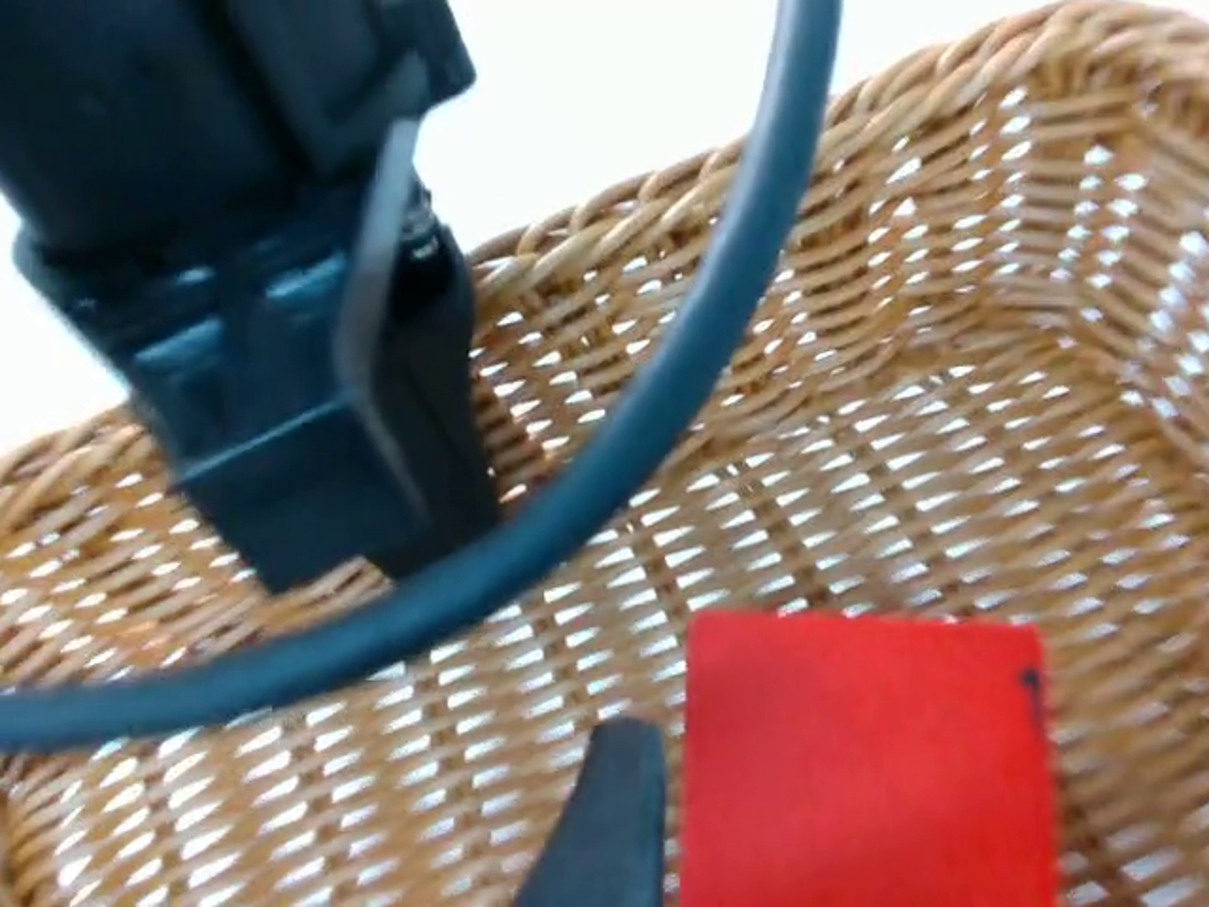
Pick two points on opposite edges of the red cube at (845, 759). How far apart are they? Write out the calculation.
Actual size ≈ 5.1 cm
Endpoints: (686, 759), (1053, 759)
Apparent size = 1053 - 686 = 367 px
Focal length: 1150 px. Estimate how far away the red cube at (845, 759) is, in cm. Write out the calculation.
Distance = focal length * actual size / apparent size = 1150 * 5.1 / 367 = 16.0 cm
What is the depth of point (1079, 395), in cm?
24.9
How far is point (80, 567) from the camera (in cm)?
24.7
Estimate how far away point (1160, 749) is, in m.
0.213
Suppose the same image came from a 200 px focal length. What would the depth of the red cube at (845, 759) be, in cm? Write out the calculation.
Distance = focal length * actual size / apparent size = 200 * 5.1 / 367 = 2.8 cm
